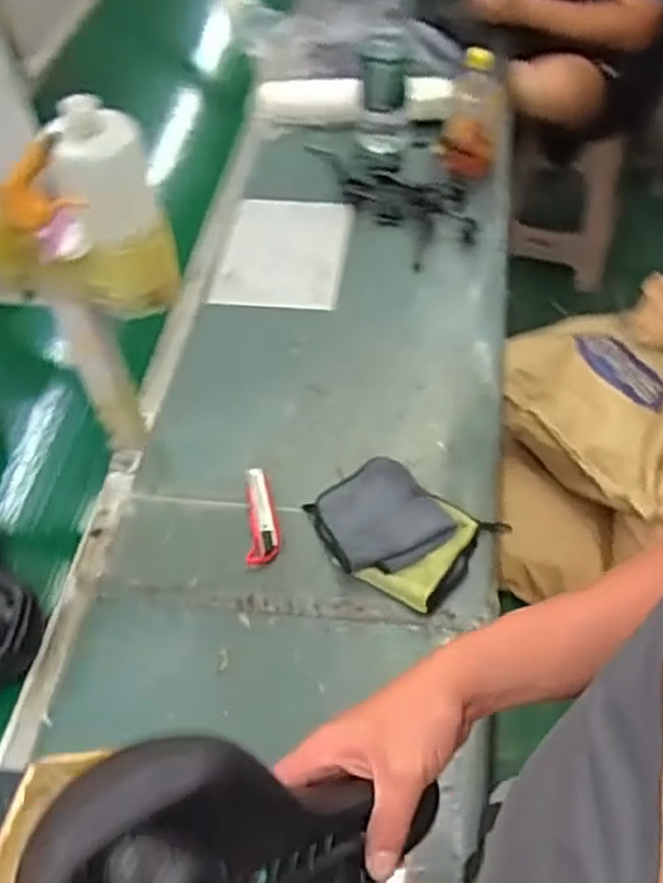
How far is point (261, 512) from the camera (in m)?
1.023
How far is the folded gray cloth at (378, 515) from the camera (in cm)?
101.6
